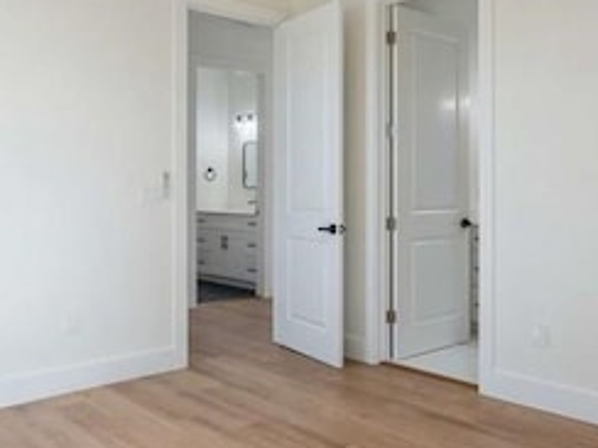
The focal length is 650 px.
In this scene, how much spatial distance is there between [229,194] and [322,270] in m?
4.35

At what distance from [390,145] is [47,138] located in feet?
6.78

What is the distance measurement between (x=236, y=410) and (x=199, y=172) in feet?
17.4

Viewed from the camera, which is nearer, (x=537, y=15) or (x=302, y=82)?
(x=537, y=15)

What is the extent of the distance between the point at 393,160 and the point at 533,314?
1.42 meters

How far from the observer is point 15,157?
3.68m

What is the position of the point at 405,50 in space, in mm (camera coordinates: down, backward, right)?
(-1181, -4271, 742)

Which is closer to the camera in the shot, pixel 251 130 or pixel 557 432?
pixel 557 432

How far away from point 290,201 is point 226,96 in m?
4.26

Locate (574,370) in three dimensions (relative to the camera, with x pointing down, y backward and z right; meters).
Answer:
(0.74, -3.15, 1.40)

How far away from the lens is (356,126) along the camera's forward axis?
4361mm

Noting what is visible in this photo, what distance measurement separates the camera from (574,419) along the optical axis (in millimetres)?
3139

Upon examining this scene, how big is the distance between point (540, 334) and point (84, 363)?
2.59 metres

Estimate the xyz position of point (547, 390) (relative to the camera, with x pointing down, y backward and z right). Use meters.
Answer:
(0.86, -3.26, 1.31)

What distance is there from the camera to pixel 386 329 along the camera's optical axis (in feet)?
14.1

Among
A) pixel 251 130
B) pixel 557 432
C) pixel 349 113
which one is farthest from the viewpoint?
pixel 251 130

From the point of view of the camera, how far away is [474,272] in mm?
5077

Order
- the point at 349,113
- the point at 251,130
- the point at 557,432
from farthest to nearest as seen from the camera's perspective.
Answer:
the point at 251,130, the point at 349,113, the point at 557,432

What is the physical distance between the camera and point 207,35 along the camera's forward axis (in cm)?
662

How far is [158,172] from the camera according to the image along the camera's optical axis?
419cm

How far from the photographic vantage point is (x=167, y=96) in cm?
419

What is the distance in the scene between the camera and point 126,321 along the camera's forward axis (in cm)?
411
